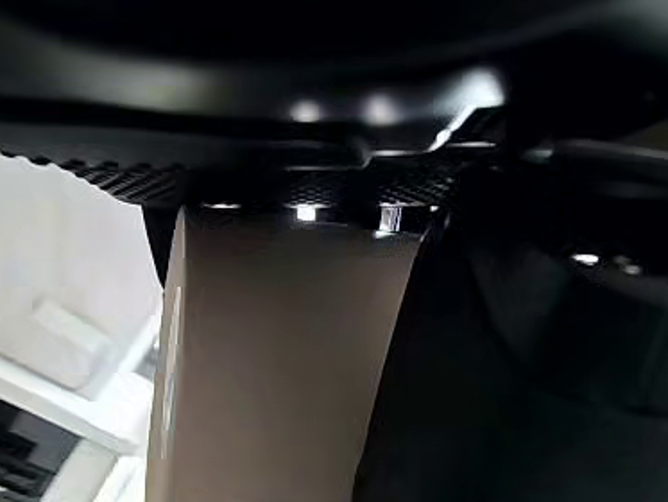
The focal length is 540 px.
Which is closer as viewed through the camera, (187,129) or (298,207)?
(187,129)

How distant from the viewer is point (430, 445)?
0.212 feet

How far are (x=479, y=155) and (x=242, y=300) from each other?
4.2 centimetres

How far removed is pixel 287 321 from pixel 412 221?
27 millimetres

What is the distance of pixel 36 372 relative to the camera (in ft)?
3.595

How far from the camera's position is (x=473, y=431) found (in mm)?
59

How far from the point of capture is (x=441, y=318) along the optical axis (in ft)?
0.208

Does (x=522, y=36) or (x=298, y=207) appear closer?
(x=522, y=36)

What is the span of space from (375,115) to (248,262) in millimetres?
39

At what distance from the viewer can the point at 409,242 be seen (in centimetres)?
9.2

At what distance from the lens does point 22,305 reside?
109.4cm

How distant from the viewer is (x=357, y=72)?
0.053 m

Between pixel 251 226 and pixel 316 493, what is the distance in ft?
0.145

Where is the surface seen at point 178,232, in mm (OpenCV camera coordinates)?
(-25, -3, 88)

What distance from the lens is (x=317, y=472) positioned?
0.083m

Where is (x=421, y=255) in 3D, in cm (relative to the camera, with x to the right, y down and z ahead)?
(1.1, 0.1, 6.8)

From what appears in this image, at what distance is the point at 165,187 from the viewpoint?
0.261 ft

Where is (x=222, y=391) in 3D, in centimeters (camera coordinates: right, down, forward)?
(-1.7, 2.2, 8.2)

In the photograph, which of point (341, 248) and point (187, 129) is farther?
point (341, 248)

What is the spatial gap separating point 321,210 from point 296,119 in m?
0.036

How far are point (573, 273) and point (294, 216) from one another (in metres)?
0.048
